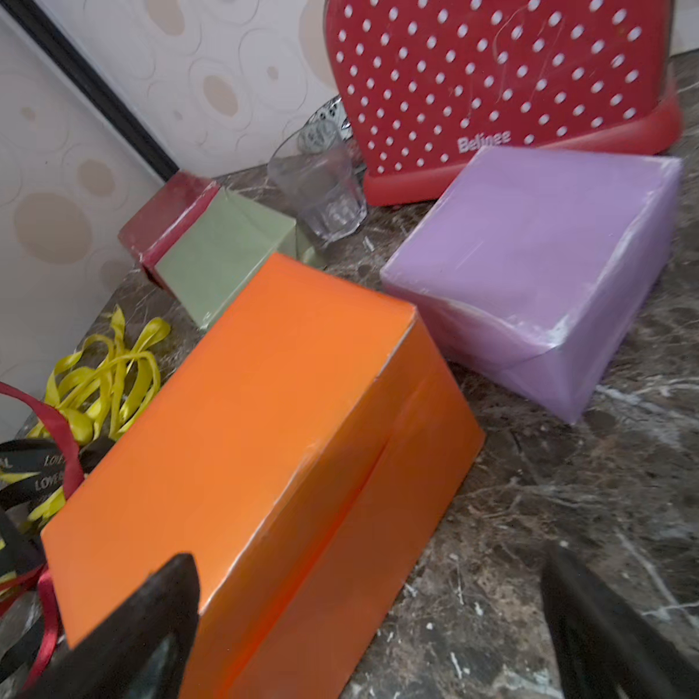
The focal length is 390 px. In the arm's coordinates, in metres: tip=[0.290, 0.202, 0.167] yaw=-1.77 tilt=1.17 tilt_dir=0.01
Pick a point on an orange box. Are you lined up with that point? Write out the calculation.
Orange box: pixel (292, 462)
Going straight down, the gripper lands at: (497, 625)
Error right in the image ≈ -0.040 m
Error up in the image ≈ 0.039 m
Image right, in the arm's axes = (cos(yaw), sin(yaw)) = (cos(-1.77), sin(-1.77)) = (-0.198, -0.980)
Image up, in the arm's axes = (-sin(yaw), cos(yaw)) = (0.980, -0.198)
Move = error right × image right + error up × image up = -0.040 × (-0.198, -0.980) + 0.039 × (0.980, -0.198) = (0.046, 0.031) m
New position = tip + move = (0.290, 0.202) + (0.046, 0.031) = (0.336, 0.233) m
Length of the move = √(0.046² + 0.031²) = 0.055 m
Lined up (within 0.02 m)? 0.055 ≥ 0.02, so no
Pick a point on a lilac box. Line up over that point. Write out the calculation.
Lilac box: pixel (532, 258)
Going straight down, the gripper lands at: (497, 625)
Error right in the image ≈ 0.065 m
Error up in the image ≈ 0.155 m
Image right, in the arm's axes = (cos(yaw), sin(yaw)) = (cos(-1.77), sin(-1.77)) = (-0.198, -0.980)
Image up, in the arm's axes = (-sin(yaw), cos(yaw)) = (0.980, -0.198)
Move = error right × image right + error up × image up = 0.065 × (-0.198, -0.980) + 0.155 × (0.980, -0.198) = (0.139, -0.094) m
New position = tip + move = (0.290, 0.202) + (0.139, -0.094) = (0.429, 0.108) m
Length of the move = √(0.139² + (-0.094)²) = 0.168 m
Lined up to begin with (within 0.02 m)? 0.168 ≥ 0.02, so no
